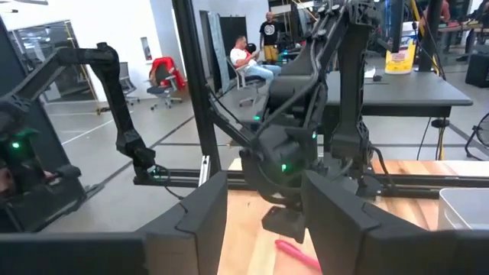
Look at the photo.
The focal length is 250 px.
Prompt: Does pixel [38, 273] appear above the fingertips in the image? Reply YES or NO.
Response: NO

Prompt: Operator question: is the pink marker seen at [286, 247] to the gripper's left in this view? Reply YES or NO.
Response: NO

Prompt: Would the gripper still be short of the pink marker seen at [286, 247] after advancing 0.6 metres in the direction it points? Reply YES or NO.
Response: NO

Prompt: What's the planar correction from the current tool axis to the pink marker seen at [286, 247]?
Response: right: 0.075 metres, down: 0.311 metres

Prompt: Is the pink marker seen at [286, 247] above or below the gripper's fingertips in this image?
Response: below

